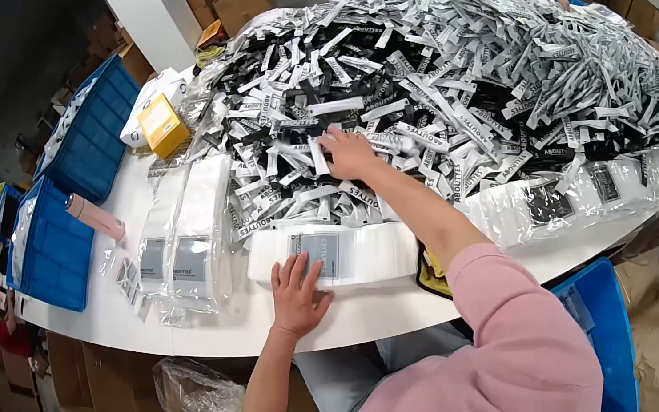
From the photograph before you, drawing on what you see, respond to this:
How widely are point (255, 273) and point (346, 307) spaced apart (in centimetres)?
18.7

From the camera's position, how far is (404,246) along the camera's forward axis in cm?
46.3

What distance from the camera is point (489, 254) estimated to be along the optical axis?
247mm

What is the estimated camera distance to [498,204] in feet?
1.445

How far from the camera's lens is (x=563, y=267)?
1.259ft

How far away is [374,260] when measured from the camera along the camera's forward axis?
46.7 centimetres

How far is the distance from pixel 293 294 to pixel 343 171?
239 millimetres

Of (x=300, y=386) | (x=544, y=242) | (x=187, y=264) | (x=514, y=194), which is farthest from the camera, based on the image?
(x=300, y=386)

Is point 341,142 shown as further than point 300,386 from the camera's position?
No

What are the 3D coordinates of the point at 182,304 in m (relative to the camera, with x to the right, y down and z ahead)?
(-0.312, 0.206, 0.487)

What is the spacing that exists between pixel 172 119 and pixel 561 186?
3.229ft

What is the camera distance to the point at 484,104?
1.826 ft

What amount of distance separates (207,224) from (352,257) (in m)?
0.303

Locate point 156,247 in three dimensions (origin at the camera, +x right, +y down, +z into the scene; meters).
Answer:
(-0.407, 0.099, 0.539)

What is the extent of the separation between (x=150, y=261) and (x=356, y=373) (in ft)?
1.801

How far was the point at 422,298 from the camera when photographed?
0.473 metres

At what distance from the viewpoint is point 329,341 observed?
1.487 feet

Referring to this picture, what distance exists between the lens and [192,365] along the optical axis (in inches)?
24.13

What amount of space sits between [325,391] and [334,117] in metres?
0.637

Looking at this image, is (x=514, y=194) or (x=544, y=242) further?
(x=514, y=194)

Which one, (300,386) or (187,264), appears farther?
(300,386)

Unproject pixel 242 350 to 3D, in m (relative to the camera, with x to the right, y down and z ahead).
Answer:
(-0.195, 0.310, 0.511)

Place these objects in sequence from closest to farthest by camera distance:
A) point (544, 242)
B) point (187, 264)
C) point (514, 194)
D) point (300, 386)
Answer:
point (544, 242) → point (514, 194) → point (187, 264) → point (300, 386)
